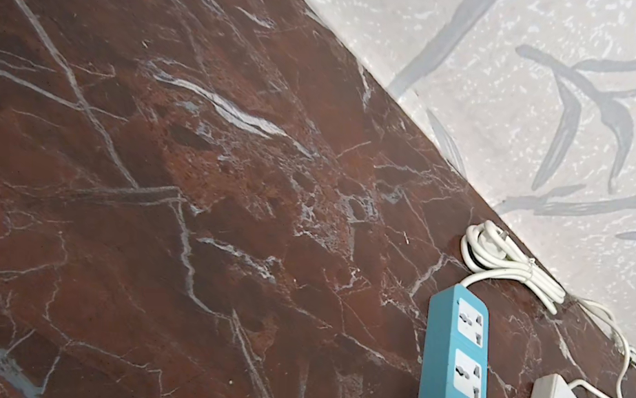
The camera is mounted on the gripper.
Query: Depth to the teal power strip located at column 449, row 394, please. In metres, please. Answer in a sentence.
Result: Measured from the camera, the teal power strip located at column 449, row 394 is 0.328 metres away.
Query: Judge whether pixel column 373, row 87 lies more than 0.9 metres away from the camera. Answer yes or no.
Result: no
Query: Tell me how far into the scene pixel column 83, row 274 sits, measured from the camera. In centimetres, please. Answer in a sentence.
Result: Measured from the camera, pixel column 83, row 274 is 26.4 centimetres away.
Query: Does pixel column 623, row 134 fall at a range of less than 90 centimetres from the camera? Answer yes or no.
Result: yes
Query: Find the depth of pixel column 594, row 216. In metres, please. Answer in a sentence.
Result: The distance from the camera to pixel column 594, row 216 is 0.570 metres.
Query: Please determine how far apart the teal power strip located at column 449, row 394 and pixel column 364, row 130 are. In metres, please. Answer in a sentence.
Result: Measured point to point, the teal power strip located at column 449, row 394 and pixel column 364, row 130 are 0.255 metres apart.
